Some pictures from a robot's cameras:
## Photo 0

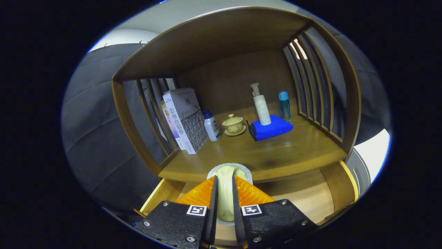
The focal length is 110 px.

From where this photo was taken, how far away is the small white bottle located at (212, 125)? roughly 15.9 inches
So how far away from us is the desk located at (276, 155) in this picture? roughly 9.9 inches
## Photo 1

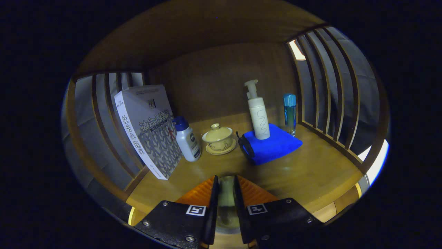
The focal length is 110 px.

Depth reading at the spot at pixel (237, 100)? roughly 13.9 inches
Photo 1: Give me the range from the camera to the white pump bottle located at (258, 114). roughly 11.0 inches
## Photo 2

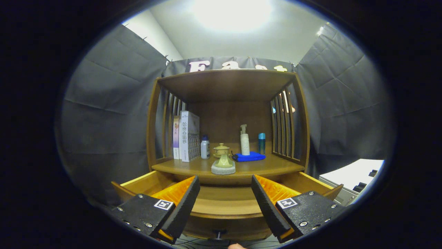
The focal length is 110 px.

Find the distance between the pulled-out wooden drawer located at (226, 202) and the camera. roughly 11.3 inches
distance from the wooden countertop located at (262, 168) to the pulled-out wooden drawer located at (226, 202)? roughly 7.1 inches
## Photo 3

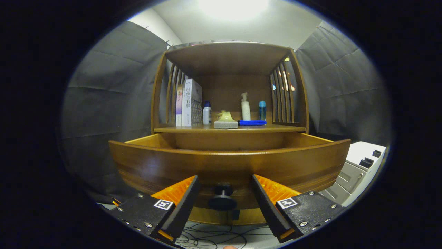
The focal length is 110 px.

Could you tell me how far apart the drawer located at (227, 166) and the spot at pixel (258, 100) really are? roughly 24.1 inches
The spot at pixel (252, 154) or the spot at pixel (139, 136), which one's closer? the spot at pixel (252, 154)
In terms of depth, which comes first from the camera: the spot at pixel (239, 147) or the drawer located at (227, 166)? the drawer located at (227, 166)
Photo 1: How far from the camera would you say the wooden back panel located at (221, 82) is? roughly 13.0 inches
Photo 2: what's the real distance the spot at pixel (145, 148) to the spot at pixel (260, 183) roughly 38.8 inches
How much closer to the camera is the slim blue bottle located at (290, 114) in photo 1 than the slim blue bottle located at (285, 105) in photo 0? 3.7 inches
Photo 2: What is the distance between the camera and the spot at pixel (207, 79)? roughly 15.8 inches
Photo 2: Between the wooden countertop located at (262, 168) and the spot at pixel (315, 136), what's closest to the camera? the wooden countertop located at (262, 168)
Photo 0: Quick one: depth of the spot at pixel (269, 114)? roughly 18.9 inches
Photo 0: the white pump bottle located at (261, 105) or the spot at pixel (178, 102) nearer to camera the spot at pixel (178, 102)
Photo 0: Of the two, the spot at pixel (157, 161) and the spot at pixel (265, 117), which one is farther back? the spot at pixel (265, 117)
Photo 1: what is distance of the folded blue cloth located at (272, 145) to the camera roughly 9.9 inches
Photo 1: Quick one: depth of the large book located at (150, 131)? roughly 8.3 inches
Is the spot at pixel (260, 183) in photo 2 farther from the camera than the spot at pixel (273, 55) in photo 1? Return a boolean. false
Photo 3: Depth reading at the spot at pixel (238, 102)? roughly 26.4 inches
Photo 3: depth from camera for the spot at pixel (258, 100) roughly 26.0 inches
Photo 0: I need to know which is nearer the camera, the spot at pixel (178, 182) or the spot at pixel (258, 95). the spot at pixel (178, 182)
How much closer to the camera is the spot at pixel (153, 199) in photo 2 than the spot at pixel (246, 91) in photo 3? 23.5 inches
